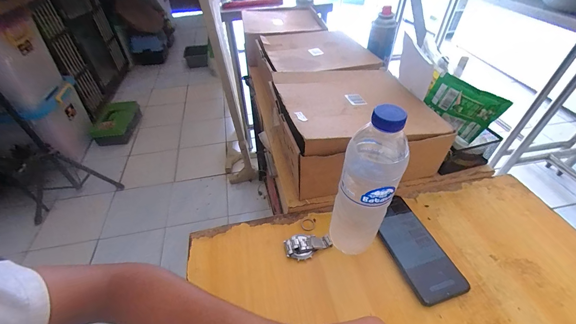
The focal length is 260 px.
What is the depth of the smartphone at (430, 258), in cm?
38.4
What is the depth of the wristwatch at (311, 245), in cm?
38.6
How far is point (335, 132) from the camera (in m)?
0.442
